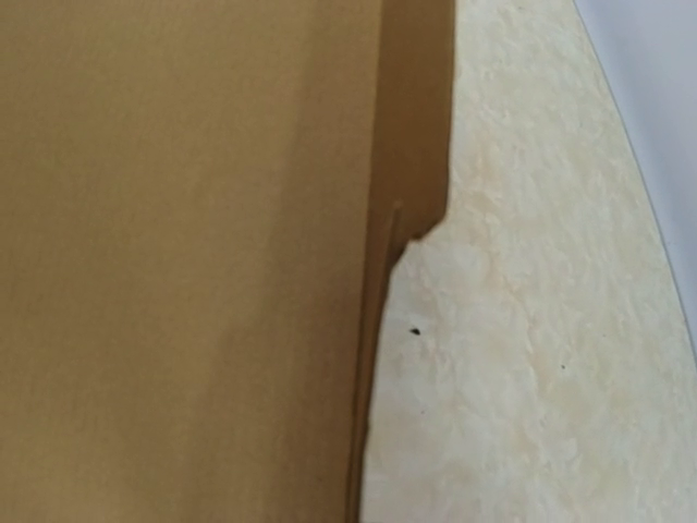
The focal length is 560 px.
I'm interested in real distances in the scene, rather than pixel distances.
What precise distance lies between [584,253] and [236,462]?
303 mm

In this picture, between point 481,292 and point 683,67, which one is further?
point 683,67

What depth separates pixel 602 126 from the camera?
439 millimetres

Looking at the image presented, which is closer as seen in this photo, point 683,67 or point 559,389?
point 559,389

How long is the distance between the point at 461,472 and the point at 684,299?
319 mm

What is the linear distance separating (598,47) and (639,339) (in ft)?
0.907

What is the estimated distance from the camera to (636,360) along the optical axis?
39.2 centimetres

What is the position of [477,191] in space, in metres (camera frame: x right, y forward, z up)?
(0.083, 0.338, 0.044)

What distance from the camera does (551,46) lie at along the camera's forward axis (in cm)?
42.8

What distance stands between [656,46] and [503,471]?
40.4cm

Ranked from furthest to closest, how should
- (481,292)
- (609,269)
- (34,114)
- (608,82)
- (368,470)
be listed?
1. (608,82)
2. (609,269)
3. (481,292)
4. (368,470)
5. (34,114)

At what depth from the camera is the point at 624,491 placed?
1.161 feet

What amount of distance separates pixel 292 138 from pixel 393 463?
16.2cm

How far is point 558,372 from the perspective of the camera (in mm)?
341

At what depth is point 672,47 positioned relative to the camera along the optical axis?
0.440 metres

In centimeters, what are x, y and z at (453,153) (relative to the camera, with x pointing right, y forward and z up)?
(6.8, 33.4, 6.7)

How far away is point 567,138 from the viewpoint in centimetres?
40.6

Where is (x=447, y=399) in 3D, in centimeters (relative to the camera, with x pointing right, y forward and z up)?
(5.6, 29.0, -7.3)

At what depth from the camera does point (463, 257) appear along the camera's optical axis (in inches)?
12.53

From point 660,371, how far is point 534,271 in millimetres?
166

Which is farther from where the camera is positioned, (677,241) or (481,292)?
(677,241)

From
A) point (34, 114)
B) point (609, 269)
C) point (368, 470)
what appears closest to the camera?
point (34, 114)

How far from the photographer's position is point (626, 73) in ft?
1.583
